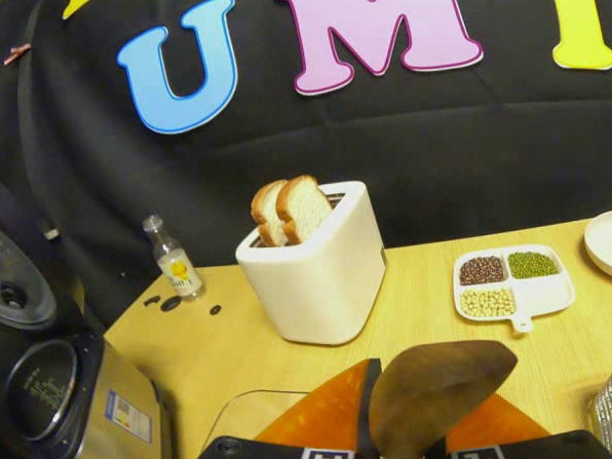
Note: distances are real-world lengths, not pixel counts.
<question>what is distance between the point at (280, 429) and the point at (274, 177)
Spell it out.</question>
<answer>sixty-two centimetres</answer>
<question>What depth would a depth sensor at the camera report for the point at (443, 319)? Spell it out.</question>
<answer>thirty-nine centimetres</answer>
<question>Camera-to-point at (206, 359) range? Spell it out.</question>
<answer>forty-seven centimetres</answer>
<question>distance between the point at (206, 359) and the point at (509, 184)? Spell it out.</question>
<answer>sixty-eight centimetres</answer>
